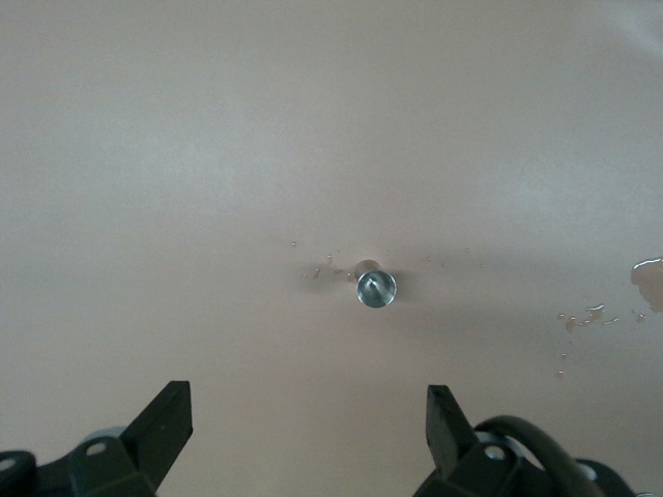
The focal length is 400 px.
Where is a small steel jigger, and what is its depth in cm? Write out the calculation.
Pixel: (377, 288)
Endpoints: (357, 286), (395, 280)
Size in pixels = √((395 - 357)² + (286 - 280)²) = 38 px
True size ≈ 4.7 cm
Depth = focal length × true size / size in pixels = 400 × 4.7 / 38 = 49.5 cm
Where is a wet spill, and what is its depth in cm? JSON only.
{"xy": [647, 271], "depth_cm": 60.1}
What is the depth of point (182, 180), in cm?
58.7
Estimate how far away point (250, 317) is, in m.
0.613
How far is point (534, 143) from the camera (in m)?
0.579
